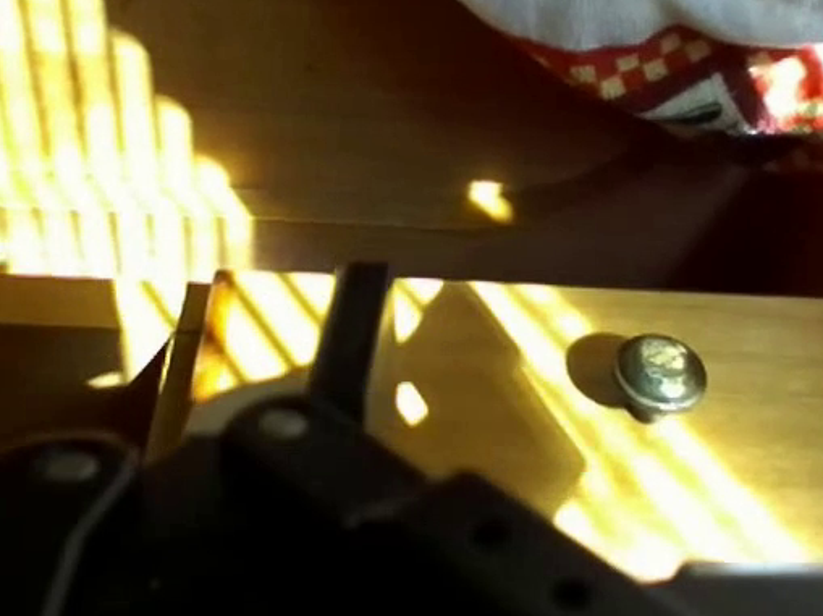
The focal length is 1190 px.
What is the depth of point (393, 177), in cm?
49.9
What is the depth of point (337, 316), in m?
0.140
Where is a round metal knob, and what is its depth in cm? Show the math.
Location: (660, 372)
Endpoints: (616, 383), (702, 364)
Apparent size = sqrt((702 - 616)^2 + (383 - 364)^2) = 88 px
Actual size: about 2.1 cm
Distance from the camera = focal length * actual size / apparent size = 1190 * 2.1 / 88 = 28.4 cm
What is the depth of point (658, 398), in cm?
26.6
